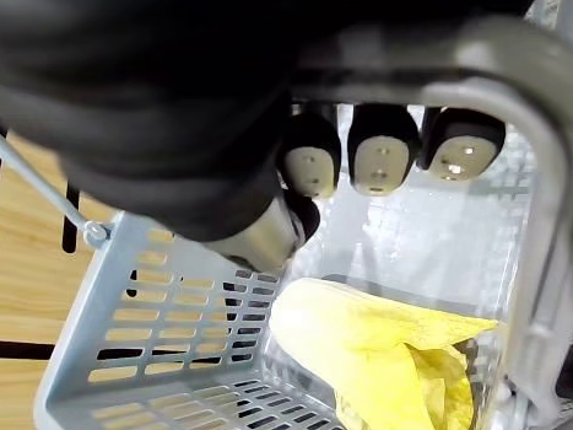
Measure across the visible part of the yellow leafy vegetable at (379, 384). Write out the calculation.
Real span ~ 14.8 cm
Endpoints: (302, 365), (473, 407)
Span in the image = sqrt((473 - 302)**2 + (407 - 365)**2) = 176 px
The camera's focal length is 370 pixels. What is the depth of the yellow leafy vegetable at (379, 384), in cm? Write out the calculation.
Distance = focal length * real span / span in the image = 370 * 14.8 / 176 = 31.1 cm
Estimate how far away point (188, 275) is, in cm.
32.6
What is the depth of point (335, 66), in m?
0.07
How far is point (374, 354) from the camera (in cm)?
32.1
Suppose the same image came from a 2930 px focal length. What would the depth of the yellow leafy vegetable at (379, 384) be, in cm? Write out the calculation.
Distance = focal length * real span / span in the image = 2930 * 14.8 / 176 = 246.4 cm
